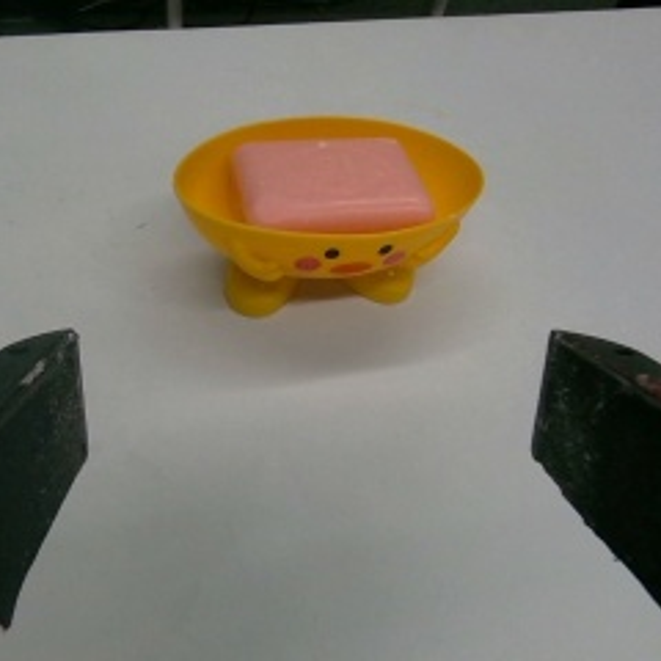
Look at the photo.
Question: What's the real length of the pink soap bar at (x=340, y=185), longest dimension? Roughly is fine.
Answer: Roughly 7 centimetres

